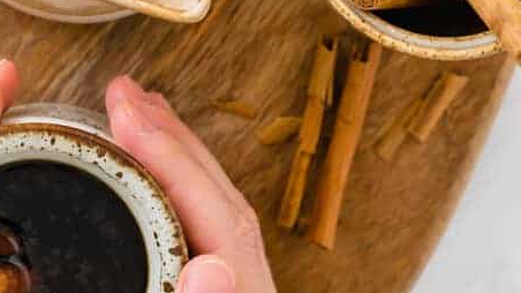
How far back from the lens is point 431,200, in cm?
59.1cm or so.

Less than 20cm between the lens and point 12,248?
No.

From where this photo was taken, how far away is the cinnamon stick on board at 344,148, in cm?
Roughly 58.1cm.

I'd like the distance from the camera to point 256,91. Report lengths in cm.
Depth: 58.6cm.

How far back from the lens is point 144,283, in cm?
Roughly 54.6cm from the viewpoint.

